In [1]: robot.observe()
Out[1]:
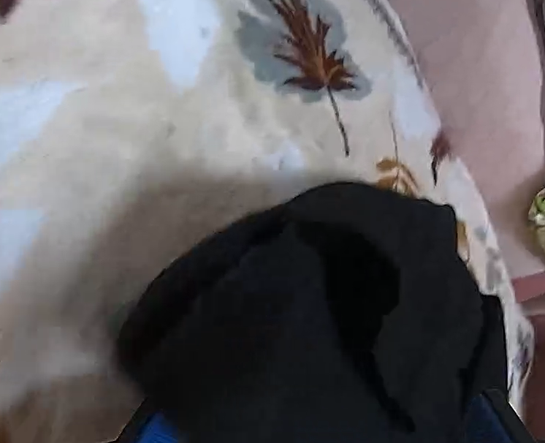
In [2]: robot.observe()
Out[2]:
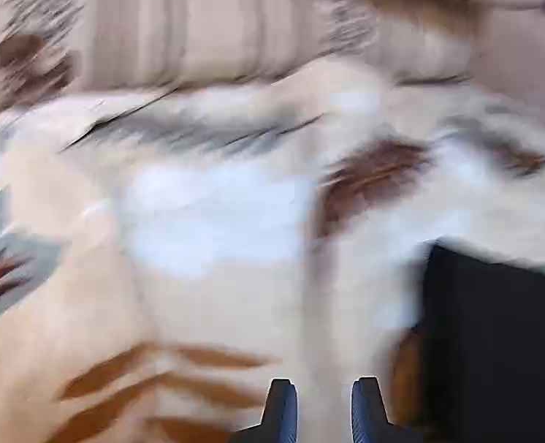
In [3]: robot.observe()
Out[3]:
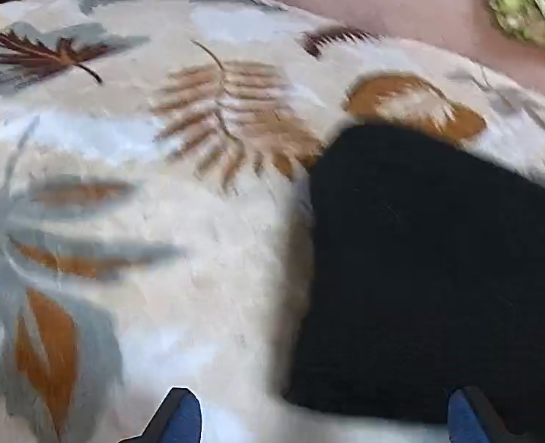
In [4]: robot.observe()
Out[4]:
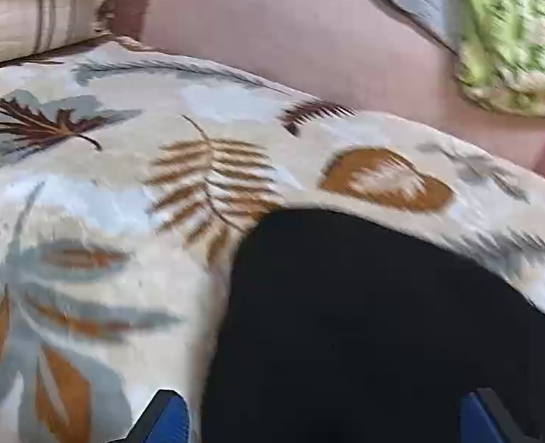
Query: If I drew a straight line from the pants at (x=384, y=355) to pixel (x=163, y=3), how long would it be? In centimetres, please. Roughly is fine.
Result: 57cm
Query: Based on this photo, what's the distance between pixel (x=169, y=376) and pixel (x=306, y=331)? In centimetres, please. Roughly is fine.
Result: 7cm
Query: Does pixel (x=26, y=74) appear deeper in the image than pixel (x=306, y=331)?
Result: yes
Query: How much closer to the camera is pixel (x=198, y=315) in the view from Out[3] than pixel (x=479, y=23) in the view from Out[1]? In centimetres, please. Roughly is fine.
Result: 15cm
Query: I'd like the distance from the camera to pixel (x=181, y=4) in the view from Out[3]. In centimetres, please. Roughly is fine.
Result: 42cm
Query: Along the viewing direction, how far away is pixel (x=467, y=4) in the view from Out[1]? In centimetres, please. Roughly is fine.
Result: 33cm
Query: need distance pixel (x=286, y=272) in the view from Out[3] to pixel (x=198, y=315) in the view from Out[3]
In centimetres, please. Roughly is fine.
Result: 5cm
